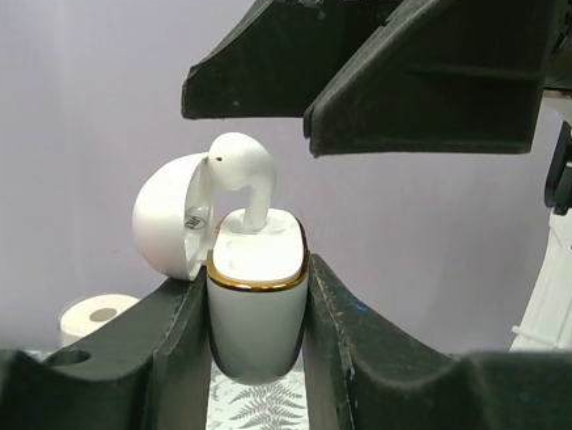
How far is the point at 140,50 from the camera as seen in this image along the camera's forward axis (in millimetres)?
664

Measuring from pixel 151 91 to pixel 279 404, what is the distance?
45.3 cm

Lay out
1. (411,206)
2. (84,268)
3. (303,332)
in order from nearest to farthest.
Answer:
(303,332) → (411,206) → (84,268)

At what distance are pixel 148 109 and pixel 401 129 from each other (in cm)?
60.1

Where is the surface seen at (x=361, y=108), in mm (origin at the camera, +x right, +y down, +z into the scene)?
(20, -28, 134)

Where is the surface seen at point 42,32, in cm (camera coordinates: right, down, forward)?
(-32.6, -24.4, 66.2)

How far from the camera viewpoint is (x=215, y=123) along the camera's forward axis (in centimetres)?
69.5

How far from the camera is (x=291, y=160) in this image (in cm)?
70.6

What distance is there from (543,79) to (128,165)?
0.637 m

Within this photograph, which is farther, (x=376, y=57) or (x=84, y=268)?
(x=84, y=268)

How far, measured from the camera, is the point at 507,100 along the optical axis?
0.161 metres

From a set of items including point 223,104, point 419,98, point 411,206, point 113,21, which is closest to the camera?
point 419,98

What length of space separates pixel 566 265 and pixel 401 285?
308 millimetres

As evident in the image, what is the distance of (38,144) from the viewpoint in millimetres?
716

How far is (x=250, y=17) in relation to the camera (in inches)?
7.28

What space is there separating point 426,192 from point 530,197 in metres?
0.141

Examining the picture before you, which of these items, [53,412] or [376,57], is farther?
[376,57]

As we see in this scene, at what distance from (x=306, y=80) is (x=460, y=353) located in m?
0.697

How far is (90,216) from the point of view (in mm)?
749

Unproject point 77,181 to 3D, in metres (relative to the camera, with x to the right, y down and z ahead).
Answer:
(-0.303, -0.048, 0.732)

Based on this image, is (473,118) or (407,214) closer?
(473,118)

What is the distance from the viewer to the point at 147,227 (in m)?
0.104

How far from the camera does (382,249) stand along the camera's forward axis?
744 millimetres
